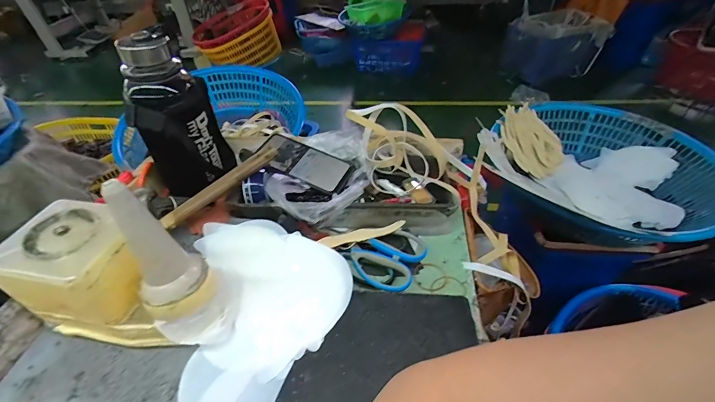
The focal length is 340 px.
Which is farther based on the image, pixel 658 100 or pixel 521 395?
pixel 658 100

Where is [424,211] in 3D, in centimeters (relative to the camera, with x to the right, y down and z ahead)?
(10.1, 1.5, 50.1)

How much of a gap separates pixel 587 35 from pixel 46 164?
2.620 metres

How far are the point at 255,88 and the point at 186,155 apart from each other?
694 millimetres

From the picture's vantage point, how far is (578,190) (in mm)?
870

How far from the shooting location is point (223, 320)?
39.1cm

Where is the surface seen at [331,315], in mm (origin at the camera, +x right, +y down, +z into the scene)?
(-31, 136, 399)

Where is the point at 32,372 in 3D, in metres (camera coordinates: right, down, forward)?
(-0.352, 0.186, 0.364)

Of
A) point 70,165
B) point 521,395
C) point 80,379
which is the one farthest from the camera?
point 70,165

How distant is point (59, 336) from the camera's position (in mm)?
390

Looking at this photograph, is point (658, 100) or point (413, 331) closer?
point (413, 331)

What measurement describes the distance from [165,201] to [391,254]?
0.357 meters

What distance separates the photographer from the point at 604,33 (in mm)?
1859

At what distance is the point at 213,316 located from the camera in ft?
1.260

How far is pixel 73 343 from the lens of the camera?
38.5cm

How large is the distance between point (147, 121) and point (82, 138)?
164.8 cm

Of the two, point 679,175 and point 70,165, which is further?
point 70,165

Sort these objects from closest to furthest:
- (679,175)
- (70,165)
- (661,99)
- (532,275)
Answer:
(532,275) → (679,175) → (70,165) → (661,99)

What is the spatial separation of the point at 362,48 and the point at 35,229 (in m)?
2.300

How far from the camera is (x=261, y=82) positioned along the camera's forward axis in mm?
1096

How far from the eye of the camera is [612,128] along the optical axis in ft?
3.100

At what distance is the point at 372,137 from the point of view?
0.595 metres

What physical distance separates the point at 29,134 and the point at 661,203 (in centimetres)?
190.8
